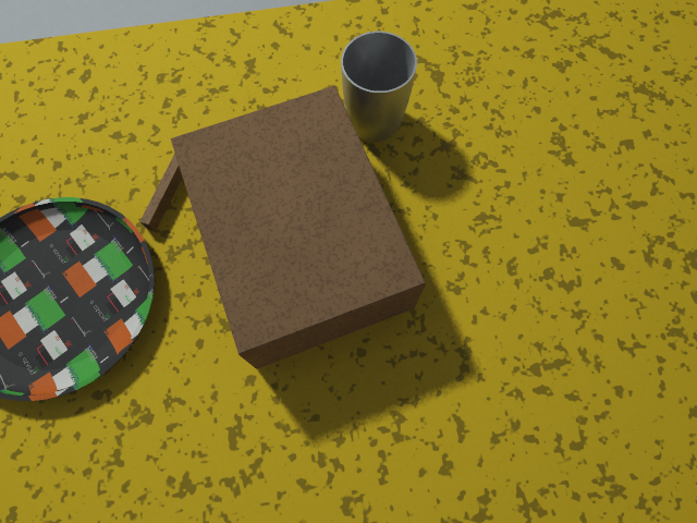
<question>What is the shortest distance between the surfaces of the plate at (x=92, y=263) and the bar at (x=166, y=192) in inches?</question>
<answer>~0.2 inches.</answer>
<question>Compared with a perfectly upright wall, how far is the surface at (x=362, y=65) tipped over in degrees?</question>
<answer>~4 degrees.</answer>
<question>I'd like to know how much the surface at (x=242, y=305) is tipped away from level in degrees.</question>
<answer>~0 degrees.</answer>
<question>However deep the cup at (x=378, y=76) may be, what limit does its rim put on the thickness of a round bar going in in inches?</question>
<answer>~2.2 inches.</answer>
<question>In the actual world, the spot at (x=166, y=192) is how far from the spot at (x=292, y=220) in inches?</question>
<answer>~5.5 inches.</answer>
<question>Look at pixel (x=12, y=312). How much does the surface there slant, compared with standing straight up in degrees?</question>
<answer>~90 degrees.</answer>
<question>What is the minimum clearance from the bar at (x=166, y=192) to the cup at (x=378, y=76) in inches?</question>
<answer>~5.4 inches.</answer>
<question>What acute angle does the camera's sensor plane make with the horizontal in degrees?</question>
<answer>~20 degrees.</answer>
